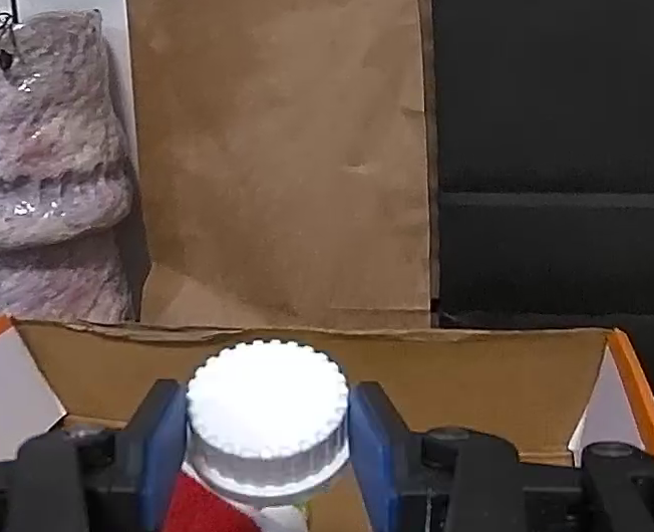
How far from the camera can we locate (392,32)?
0.405 m

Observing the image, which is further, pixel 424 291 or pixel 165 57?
pixel 165 57

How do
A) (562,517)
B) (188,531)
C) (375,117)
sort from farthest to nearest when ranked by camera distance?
(375,117) > (188,531) > (562,517)

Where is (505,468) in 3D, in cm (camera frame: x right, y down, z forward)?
(2.3, 2.6, 9.1)

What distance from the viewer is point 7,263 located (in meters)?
0.468

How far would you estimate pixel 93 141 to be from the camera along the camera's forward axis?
460mm

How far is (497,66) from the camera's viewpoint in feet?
1.145

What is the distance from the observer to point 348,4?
1.331 ft

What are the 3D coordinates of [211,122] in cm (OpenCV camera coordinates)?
(-7.2, -8.9, 45.5)

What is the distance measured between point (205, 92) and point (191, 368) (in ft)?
0.580

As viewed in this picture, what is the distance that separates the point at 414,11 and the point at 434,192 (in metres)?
0.103

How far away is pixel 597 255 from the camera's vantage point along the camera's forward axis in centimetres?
35.9

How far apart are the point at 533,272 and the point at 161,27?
0.925 ft

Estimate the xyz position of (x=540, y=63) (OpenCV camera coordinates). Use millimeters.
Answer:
(105, -97, 343)

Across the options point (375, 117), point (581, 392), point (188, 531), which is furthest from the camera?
point (375, 117)

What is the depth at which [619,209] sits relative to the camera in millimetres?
350

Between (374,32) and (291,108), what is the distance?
6.6 centimetres

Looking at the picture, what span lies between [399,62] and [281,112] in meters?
0.076

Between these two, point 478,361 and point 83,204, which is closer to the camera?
point 478,361

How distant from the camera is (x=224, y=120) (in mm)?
449

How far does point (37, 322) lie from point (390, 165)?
217 millimetres

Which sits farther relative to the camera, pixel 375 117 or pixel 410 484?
pixel 375 117

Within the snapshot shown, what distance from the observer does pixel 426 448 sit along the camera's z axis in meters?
0.105
